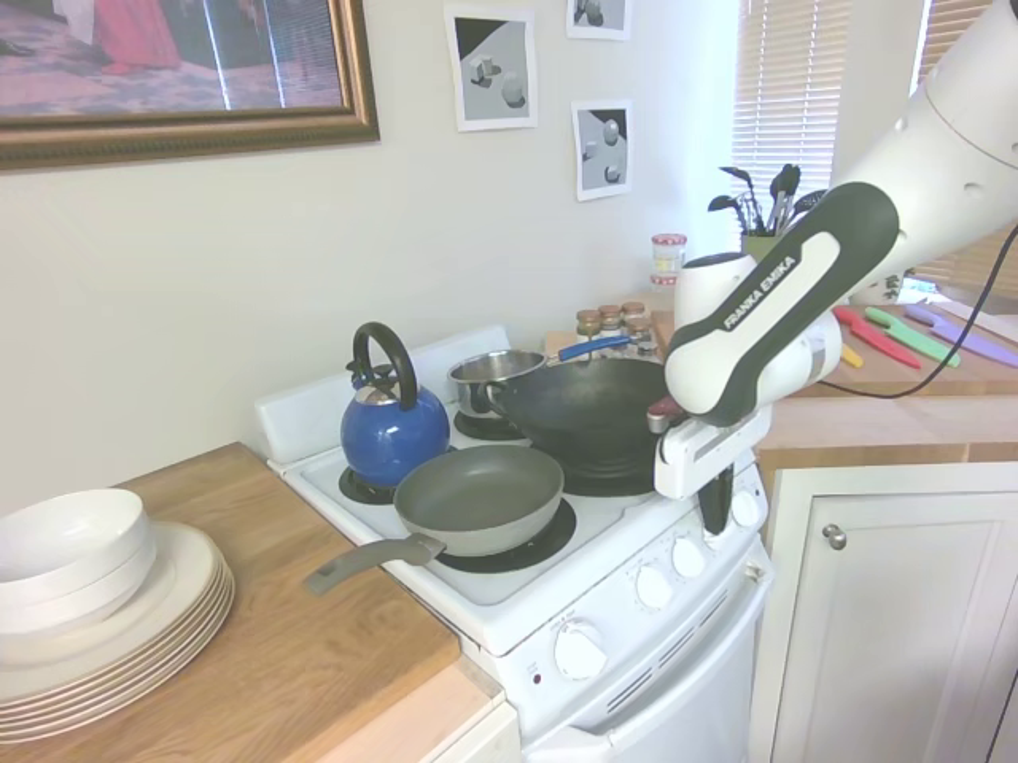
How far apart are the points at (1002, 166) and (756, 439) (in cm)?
44.3
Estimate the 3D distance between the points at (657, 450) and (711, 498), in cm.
12.5
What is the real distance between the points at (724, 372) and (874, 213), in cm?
16.8
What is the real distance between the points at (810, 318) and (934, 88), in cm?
16.3
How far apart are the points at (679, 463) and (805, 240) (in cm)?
29.2
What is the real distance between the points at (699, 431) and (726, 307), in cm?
20.2
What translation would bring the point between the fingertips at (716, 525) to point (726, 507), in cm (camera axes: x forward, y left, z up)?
-1.7, -0.6, 2.6
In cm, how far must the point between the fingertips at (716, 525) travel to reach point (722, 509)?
3.3
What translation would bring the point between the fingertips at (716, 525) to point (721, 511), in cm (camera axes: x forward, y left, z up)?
-2.3, 0.2, 2.3
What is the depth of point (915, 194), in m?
0.407
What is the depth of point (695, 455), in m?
0.695
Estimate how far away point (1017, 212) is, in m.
0.406
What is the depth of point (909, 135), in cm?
41.1
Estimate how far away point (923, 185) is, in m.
0.404
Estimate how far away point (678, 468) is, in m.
0.675
